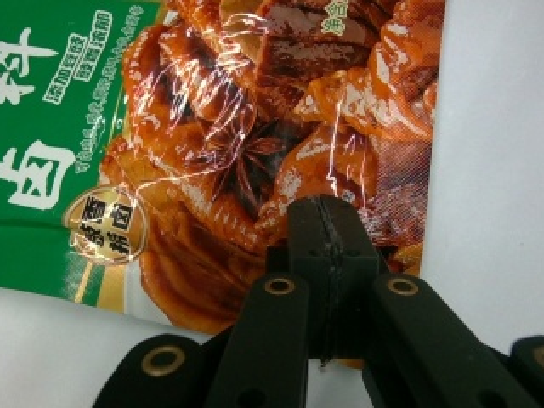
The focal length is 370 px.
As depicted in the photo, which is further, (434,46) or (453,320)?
(434,46)

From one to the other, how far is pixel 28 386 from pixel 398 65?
0.152 meters

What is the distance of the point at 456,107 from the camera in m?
0.119

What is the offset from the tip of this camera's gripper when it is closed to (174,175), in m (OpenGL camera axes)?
(-0.044, 0.016, -0.002)

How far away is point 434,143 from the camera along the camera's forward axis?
0.385ft

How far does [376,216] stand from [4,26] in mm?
152

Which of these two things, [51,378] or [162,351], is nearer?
[162,351]

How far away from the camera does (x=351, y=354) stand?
77 millimetres

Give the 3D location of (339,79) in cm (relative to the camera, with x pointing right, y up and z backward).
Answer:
(2.1, 4.0, -11.6)

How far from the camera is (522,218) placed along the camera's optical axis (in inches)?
4.25

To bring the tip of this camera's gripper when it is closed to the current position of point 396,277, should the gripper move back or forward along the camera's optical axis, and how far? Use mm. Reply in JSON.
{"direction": "back", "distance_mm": 41}

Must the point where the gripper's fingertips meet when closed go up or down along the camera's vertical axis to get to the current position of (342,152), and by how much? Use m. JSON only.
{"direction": "up", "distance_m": 0.023}

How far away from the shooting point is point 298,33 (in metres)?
0.121

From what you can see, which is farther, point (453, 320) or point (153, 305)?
point (153, 305)

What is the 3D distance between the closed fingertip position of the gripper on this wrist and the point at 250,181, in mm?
25

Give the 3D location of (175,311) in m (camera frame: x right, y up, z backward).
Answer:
(-0.028, -0.032, -0.110)

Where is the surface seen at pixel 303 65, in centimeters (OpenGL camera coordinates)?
(1.0, 4.4, -11.8)

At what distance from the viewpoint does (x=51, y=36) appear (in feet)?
0.444

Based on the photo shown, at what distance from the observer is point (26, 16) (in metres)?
0.140

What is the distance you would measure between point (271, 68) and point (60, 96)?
0.236 ft

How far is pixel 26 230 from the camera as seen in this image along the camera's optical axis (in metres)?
0.115

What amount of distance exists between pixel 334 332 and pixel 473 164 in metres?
0.075

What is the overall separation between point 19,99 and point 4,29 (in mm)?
34

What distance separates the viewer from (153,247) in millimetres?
112

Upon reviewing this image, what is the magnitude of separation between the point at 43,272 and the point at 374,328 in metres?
0.098
